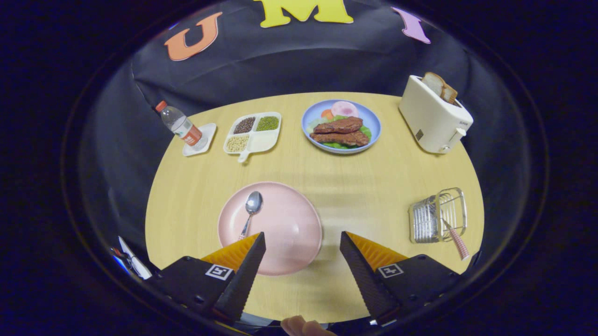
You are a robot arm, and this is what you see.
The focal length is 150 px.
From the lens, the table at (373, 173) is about 31 cm away.
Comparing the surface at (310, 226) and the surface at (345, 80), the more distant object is the surface at (345, 80).
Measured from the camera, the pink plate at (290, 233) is 26 cm away.
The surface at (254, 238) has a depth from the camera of 13 cm.
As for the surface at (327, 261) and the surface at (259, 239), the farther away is the surface at (327, 261).
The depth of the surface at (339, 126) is 33 cm.
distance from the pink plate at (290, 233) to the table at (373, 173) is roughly 23 cm
